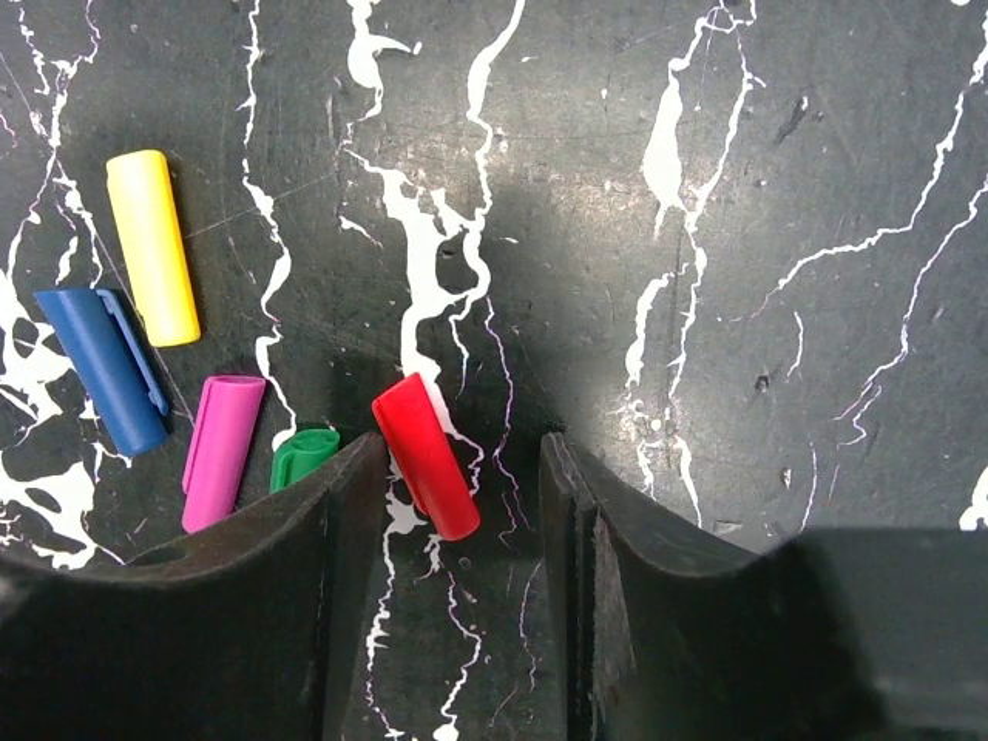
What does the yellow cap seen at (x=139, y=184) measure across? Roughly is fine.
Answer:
12 millimeters
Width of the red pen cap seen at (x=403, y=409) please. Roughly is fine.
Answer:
13 millimeters
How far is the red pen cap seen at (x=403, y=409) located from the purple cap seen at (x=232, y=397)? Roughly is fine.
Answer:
40 millimeters
